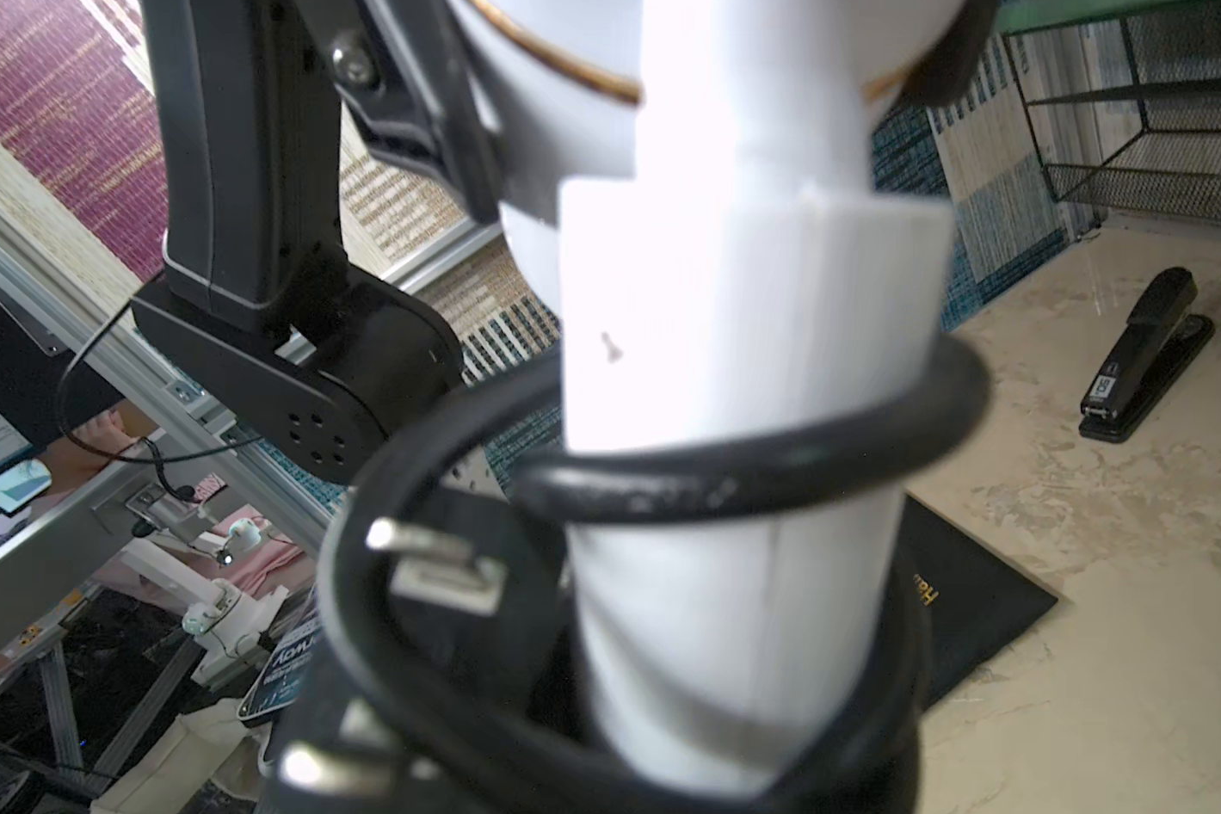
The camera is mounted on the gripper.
1. How wide does the black stapler measure? Give it in inches. Answer in a sentence.
To fit around the black stapler, the fingers should spread 2.5 inches.
2. Let me know the length of the black stapler. Give it in inches. Answer in a sentence.
The actual length of the black stapler is close to 6.1 inches.
3. Estimate depth: the black stapler. Give it in inches. Answer in a sentence.
The camera sees the black stapler at a depth of 19.8 inches.
